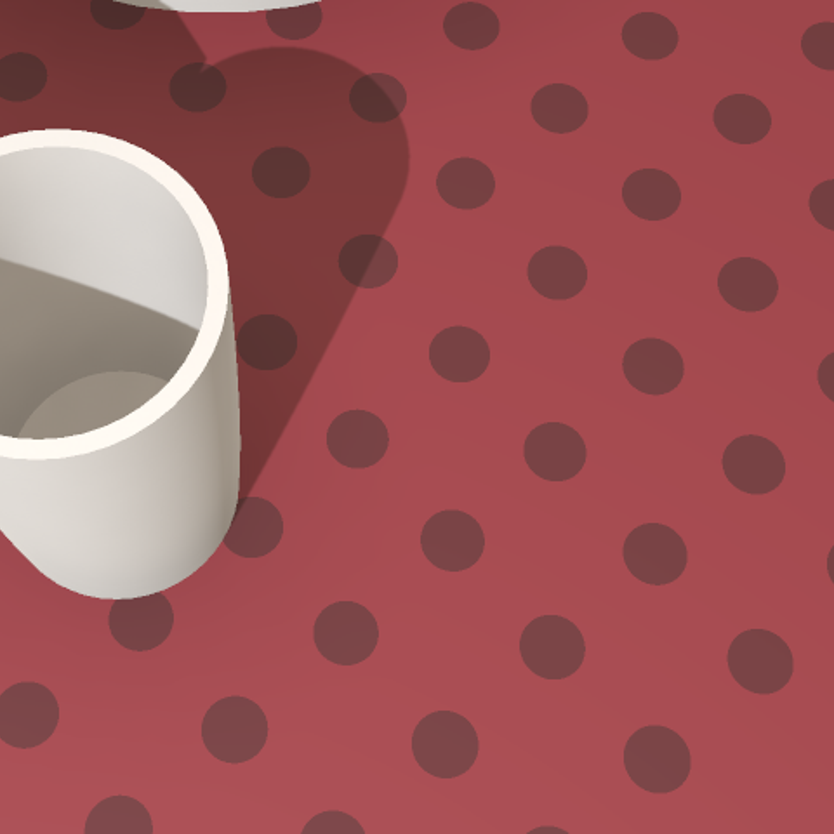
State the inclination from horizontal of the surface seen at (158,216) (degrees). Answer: 90
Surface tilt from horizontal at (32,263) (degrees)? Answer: 89
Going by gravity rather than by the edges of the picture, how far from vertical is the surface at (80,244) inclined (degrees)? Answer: 1
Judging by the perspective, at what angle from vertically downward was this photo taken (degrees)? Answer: 20
